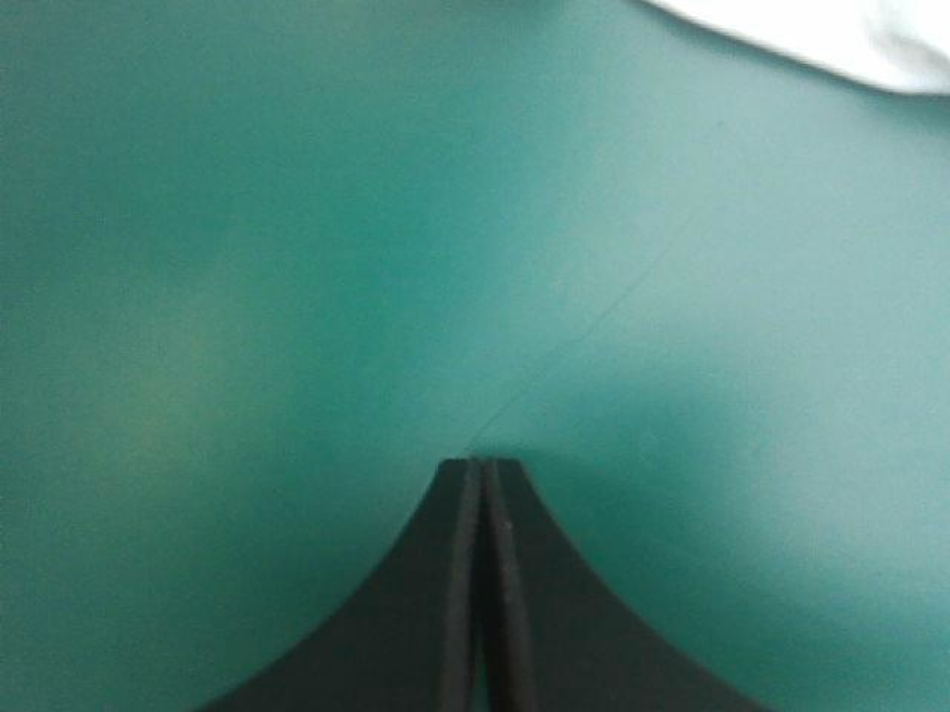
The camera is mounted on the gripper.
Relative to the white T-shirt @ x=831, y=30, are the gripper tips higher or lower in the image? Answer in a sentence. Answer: The gripper tips are lower in the image.
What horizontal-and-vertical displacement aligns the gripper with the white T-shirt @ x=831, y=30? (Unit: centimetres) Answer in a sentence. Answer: Shift it 5.3 cm to the right and 7.5 cm up.
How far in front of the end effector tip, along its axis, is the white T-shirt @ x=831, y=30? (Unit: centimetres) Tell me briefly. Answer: Looks like 1.8 cm.
